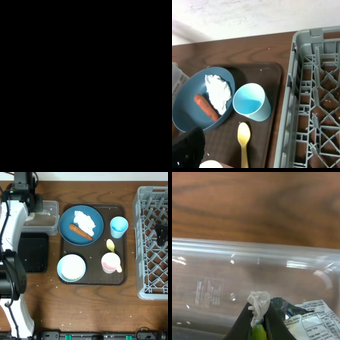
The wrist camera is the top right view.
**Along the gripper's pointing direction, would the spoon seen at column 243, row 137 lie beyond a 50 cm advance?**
Nope

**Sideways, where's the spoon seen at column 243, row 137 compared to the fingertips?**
Left 8.3 cm

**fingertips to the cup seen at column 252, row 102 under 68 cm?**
Yep

